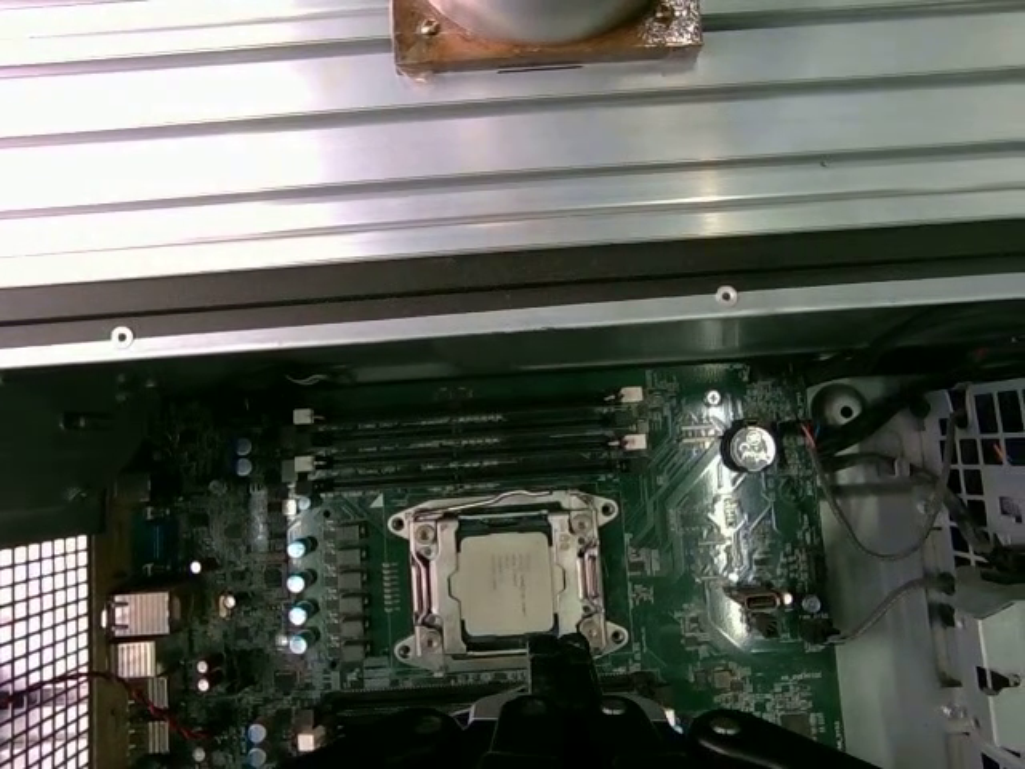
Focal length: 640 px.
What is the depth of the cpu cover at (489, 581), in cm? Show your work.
Physical size ~ 8.2 cm
Opposite edges: (412, 587), (600, 573)
Size in the image = sqrt((600 - 412)**2 + (587 - 573)**2) = 189 px
Distance from the camera = focal length * physical size / size in the image = 640 * 8.2 / 189 = 27.8 cm
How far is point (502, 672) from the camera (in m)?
0.277
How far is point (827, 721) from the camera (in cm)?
27.6
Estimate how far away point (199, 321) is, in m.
0.143
